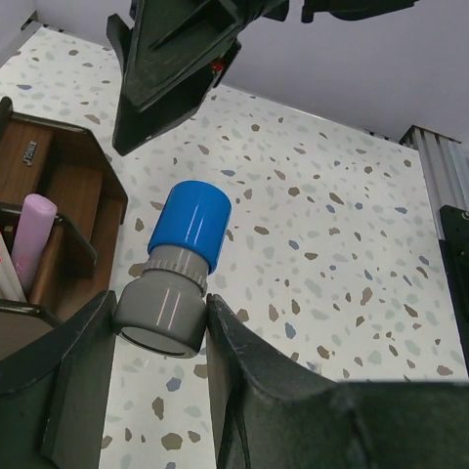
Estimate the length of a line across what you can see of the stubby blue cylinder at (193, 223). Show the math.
Actual size ≈ 2.5 cm
Endpoints: (161, 213), (223, 232)
Size in the image = √((223 − 161)² + (232 − 213)²) = 65 px
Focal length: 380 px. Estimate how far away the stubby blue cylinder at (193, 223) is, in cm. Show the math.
Depth = focal length × actual size / size in the image = 380 × 2.5 / 65 = 14.6 cm
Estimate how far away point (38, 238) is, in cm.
27.2
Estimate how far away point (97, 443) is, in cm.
10.8
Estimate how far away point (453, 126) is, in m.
0.693
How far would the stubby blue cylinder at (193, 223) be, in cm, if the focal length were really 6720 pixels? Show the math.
Depth = focal length × actual size / size in the image = 6720 × 2.5 / 65 = 258.5 cm
